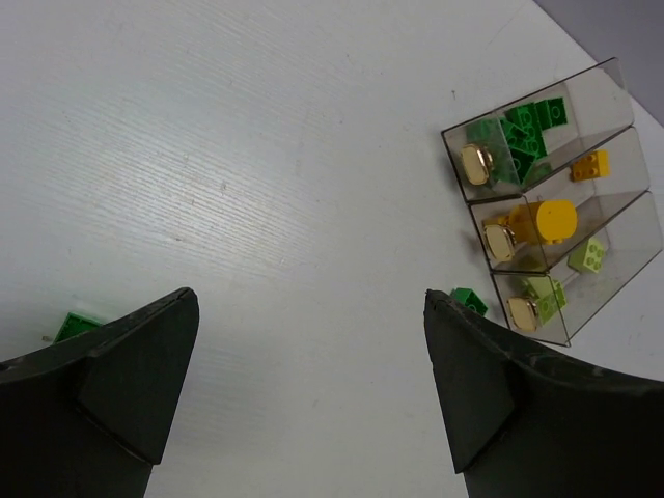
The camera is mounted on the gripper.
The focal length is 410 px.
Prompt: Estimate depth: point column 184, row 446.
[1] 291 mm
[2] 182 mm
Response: 1

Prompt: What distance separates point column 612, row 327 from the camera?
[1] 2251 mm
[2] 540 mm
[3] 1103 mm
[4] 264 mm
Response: 2

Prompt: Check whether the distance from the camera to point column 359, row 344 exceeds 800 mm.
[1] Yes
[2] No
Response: 2

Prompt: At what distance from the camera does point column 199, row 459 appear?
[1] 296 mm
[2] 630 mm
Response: 1

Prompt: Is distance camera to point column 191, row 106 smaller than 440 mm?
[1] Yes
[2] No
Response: 1

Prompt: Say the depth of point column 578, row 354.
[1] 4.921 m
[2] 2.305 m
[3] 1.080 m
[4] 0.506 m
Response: 4

